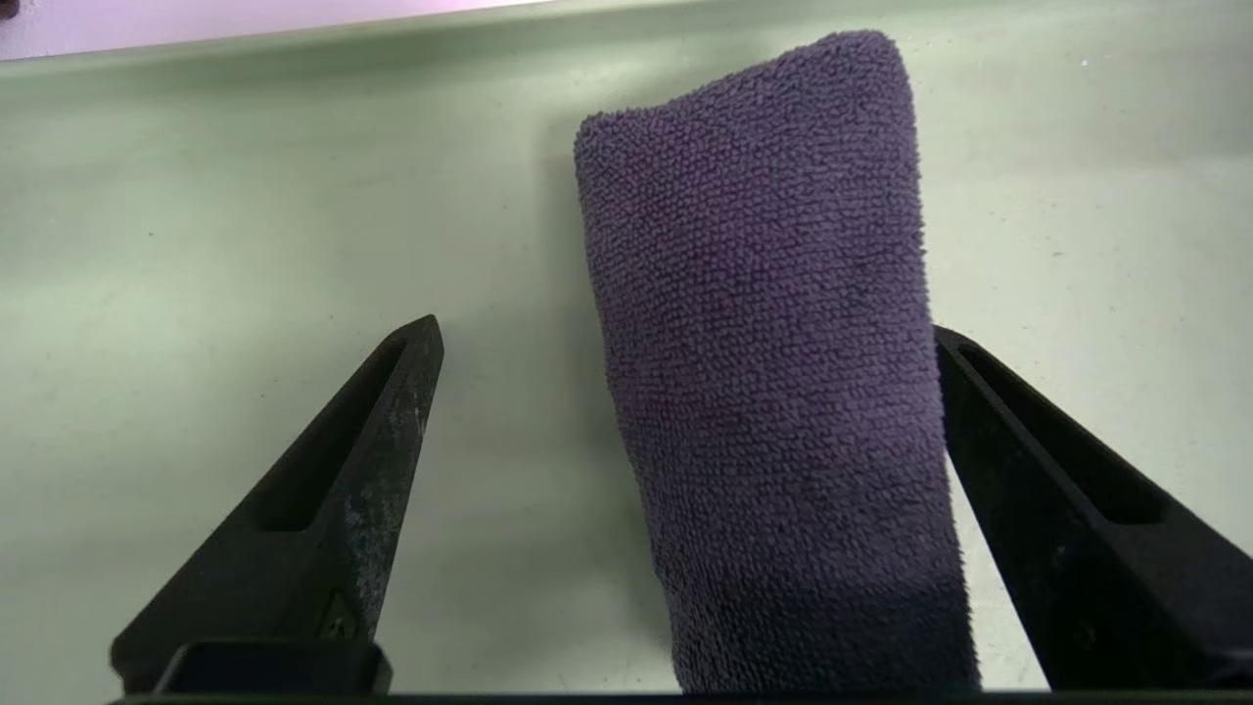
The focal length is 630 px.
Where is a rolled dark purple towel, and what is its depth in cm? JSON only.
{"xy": [763, 373], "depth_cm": 9.1}
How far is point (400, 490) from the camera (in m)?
0.100
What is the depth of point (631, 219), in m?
0.103
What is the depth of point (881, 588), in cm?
8.9
